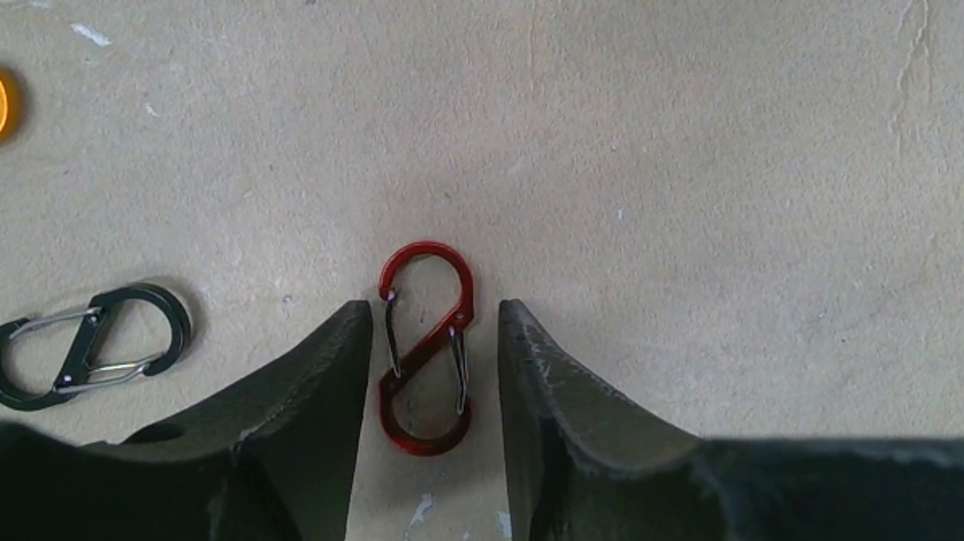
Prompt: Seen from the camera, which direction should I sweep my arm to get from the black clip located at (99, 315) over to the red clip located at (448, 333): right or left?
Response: Right.

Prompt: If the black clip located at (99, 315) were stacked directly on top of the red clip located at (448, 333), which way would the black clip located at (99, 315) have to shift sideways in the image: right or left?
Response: Right.

